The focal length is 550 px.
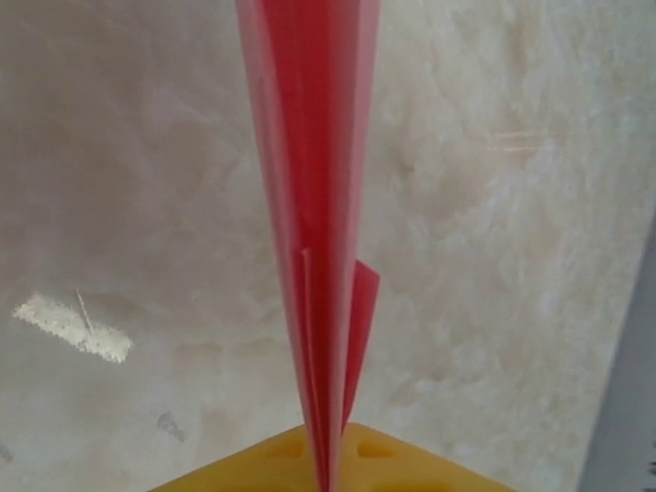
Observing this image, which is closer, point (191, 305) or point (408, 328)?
point (191, 305)

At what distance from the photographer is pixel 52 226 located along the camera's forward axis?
149mm

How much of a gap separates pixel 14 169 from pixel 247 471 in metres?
0.109

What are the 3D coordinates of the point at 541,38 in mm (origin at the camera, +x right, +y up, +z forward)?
(132, 128, 336)

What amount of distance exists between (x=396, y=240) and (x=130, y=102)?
0.140 metres

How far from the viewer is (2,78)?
13.5cm

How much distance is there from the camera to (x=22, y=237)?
0.472 feet

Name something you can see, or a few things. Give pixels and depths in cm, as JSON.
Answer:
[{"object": "paper plane", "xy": [308, 112], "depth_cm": 7.1}]

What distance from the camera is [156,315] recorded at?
0.175 m

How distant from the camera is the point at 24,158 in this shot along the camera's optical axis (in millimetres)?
141

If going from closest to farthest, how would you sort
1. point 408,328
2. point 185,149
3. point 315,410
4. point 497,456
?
1. point 315,410
2. point 185,149
3. point 408,328
4. point 497,456

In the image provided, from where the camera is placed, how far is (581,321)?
1.498 feet

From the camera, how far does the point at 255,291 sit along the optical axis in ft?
0.664

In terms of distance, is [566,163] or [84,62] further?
[566,163]

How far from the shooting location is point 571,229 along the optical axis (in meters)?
0.414

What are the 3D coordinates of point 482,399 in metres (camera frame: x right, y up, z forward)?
(0.097, -0.097, 0.345)

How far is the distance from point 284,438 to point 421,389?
0.221 meters

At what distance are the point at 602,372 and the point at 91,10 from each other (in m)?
0.525
